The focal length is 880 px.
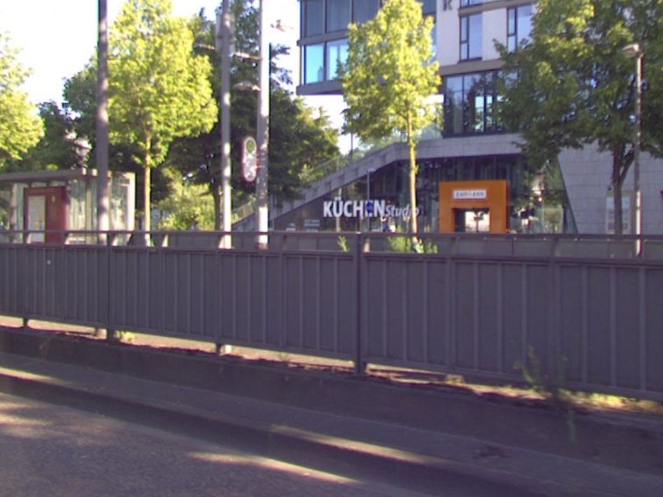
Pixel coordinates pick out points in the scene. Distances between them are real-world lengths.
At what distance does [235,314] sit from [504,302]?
2326 mm

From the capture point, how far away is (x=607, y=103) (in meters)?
27.4

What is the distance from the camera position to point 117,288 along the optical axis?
25.3 feet

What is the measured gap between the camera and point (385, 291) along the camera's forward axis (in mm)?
5825

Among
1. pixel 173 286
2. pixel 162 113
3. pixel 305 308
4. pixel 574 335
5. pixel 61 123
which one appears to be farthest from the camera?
pixel 61 123

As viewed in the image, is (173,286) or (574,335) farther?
(173,286)

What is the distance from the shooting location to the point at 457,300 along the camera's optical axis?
543 centimetres

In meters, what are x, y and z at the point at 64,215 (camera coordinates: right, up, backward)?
(-9.16, 1.11, -30.12)

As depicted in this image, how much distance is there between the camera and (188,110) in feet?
87.0

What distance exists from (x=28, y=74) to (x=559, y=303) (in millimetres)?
31984

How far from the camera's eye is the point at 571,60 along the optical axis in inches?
1058

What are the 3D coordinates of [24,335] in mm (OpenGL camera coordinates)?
(-2946, -812, -8449)

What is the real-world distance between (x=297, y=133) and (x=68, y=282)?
35730 mm

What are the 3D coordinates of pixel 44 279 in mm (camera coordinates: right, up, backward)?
(-2758, -288, -8439)

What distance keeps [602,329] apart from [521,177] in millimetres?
55594

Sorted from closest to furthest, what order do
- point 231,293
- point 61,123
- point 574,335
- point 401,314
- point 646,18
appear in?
point 574,335 → point 401,314 → point 231,293 → point 646,18 → point 61,123

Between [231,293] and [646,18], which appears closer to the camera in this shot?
[231,293]

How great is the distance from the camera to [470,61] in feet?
156

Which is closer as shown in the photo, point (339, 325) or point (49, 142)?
point (339, 325)

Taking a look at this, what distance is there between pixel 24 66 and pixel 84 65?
1539 centimetres

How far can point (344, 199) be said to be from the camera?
53805 mm

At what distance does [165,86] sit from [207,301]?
72.5 ft

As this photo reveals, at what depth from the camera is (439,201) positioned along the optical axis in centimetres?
5990
